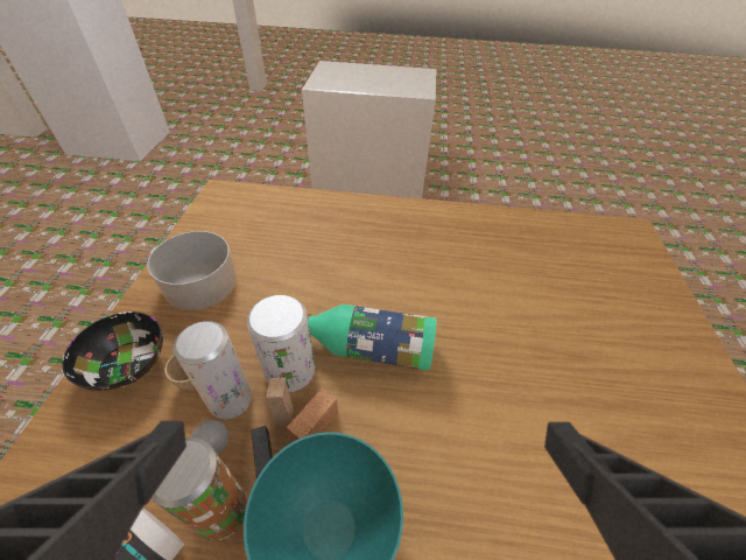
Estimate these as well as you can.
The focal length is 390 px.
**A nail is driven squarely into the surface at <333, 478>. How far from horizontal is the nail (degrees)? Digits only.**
47

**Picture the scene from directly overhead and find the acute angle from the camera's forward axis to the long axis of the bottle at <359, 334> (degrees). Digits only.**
82

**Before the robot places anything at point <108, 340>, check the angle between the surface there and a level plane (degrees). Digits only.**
53

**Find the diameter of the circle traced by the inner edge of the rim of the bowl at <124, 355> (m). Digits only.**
0.109

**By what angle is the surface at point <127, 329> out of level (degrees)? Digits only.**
56

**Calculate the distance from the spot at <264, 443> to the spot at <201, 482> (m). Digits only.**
0.134

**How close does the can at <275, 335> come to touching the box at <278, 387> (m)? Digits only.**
0.021

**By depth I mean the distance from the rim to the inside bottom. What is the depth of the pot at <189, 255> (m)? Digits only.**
0.058

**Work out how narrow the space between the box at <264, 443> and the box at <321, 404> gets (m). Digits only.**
0.023

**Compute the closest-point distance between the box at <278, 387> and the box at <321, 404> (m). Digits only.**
0.009

